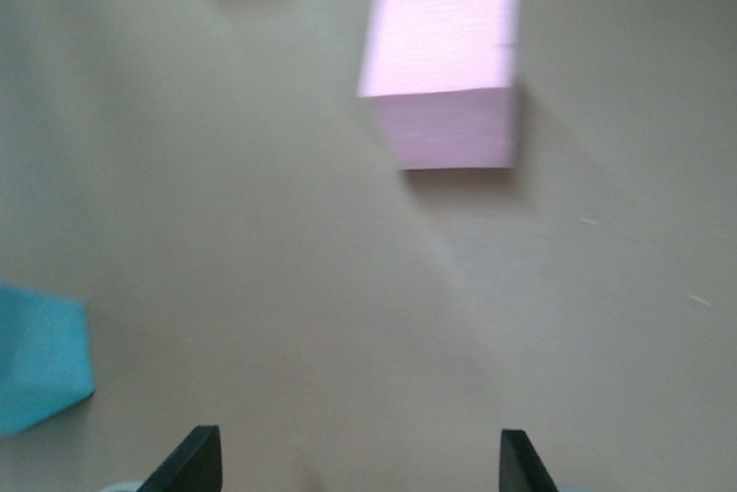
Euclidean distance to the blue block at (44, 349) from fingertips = 20 centimeters
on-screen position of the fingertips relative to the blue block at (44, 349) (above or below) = below
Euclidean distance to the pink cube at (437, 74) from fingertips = 15 centimeters
